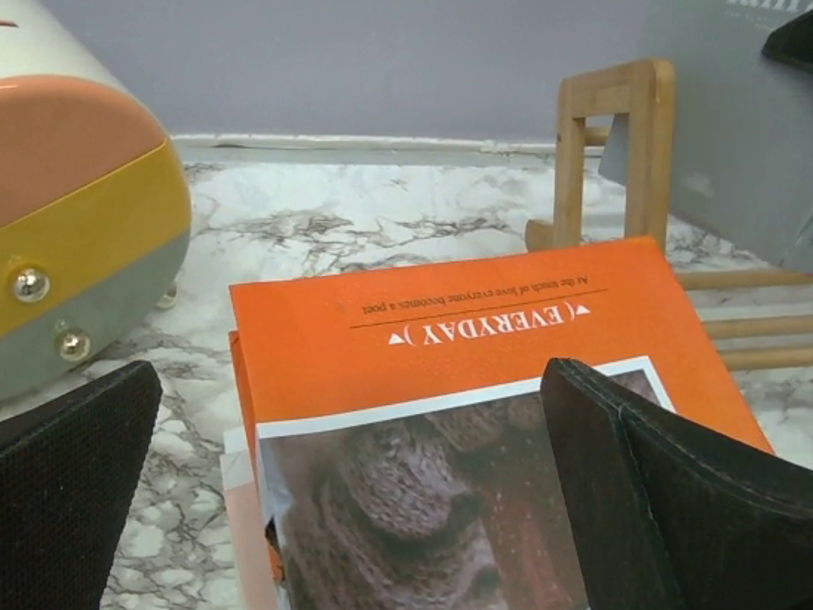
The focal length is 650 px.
Question: Suppose a depth-based mist overlay is applied to the picture. Which of the grey book at (784, 143) or the orange book at (390, 358) would be hidden less by the mist?
Answer: the orange book

Question: After mirroring the image horizontally, which of the two has the smaller x coordinate, the grey book at (784, 143) or the orange book at (390, 358)?
Answer: the grey book

Question: From the camera's spot, on which side of the orange book at (390, 358) should I tell someone to look for the grey book at (784, 143), left or right?
Answer: right

Question: If rows were numbered upward starting from the bottom edge, which of the orange book at (390, 358) or the grey book at (784, 143) would be in a lower-numbered row?
Answer: the orange book

Question: Turn the image a quarter turn counterclockwise. Which of the grey book at (784, 143) or the orange book at (390, 358) would then be further left?
Answer: the grey book

